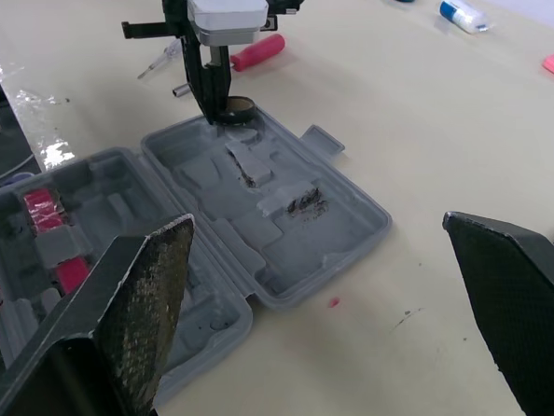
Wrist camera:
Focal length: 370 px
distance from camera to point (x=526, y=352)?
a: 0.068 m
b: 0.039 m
a
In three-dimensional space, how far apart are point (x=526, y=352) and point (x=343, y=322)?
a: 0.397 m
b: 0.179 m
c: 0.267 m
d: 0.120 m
b
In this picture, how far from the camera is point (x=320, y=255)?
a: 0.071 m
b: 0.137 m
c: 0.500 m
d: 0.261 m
d
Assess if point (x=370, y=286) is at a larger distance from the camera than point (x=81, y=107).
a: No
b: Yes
a
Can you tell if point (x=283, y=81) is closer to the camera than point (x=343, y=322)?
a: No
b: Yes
a
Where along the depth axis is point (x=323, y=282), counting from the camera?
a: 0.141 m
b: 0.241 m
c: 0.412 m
b
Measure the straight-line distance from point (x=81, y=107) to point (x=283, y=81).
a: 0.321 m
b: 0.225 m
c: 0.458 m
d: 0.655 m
b
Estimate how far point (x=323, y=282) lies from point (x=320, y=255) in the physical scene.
0.025 m
